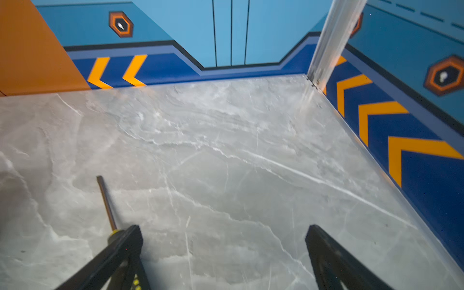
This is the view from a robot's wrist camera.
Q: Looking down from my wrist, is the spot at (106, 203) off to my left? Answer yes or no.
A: Yes.
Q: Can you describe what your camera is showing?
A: I see a grey, veined surface with a thin dark stick-like object lying at the lower left, blue and orange panels with chevrons around the edges, and two dark gripper fingers at the bottom.
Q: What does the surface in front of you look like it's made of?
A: Polished marble or marble-look stone
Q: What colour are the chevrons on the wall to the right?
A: The chevrons on the right are yellow-orange.
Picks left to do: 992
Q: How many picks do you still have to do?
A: 992 picks
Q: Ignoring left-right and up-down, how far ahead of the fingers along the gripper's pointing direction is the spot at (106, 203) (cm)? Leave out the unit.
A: 9.7
